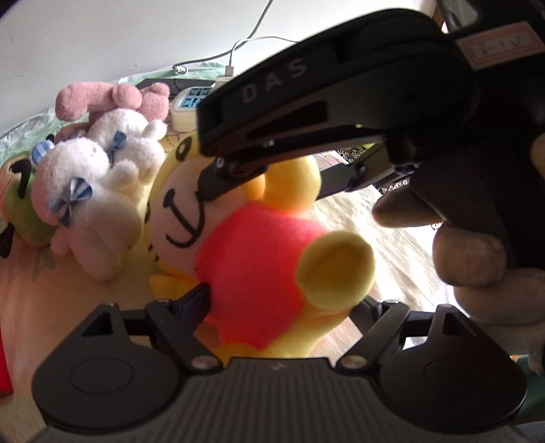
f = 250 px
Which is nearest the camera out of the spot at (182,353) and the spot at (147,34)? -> the spot at (182,353)
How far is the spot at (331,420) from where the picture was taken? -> around 1.6 inches
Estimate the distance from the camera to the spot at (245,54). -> around 23.7 inches
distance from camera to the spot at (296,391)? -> around 2.0 inches
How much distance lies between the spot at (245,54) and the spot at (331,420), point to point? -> around 30.8 inches
